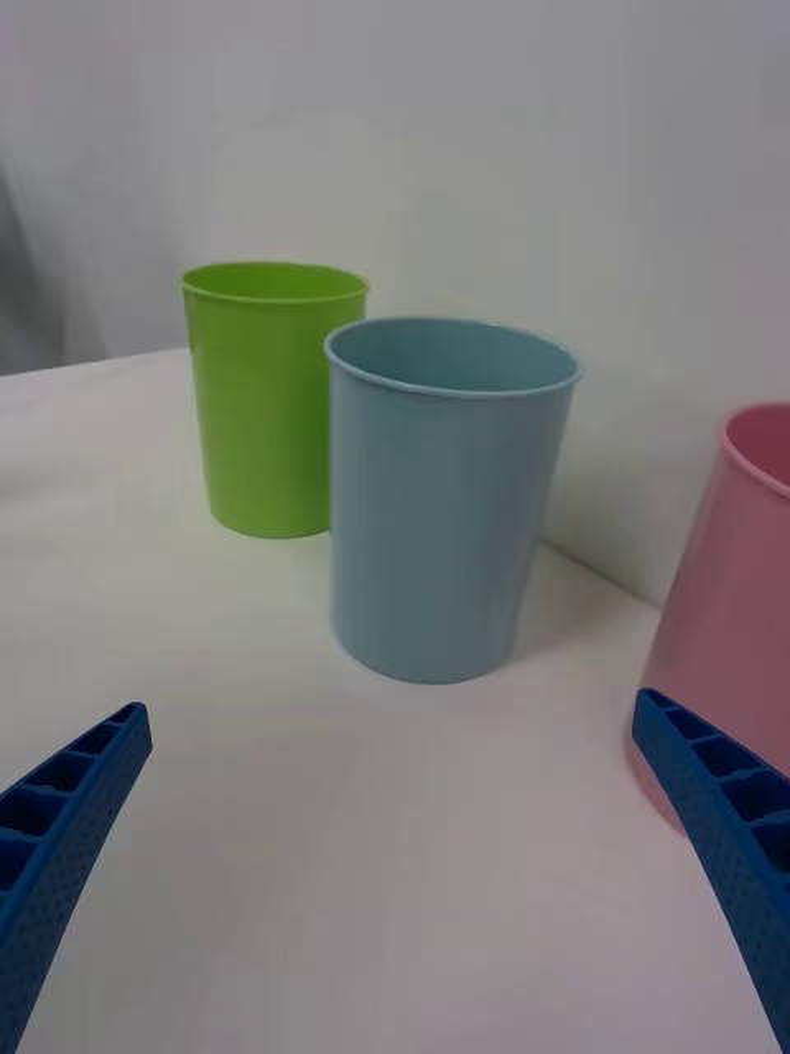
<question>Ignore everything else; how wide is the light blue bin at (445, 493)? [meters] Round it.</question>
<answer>0.14 meters</answer>
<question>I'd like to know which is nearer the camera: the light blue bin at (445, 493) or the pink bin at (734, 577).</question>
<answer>the pink bin</answer>
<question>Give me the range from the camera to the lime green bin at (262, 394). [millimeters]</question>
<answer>539 millimeters</answer>
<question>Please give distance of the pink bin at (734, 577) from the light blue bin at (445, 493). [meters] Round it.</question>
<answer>0.16 meters</answer>
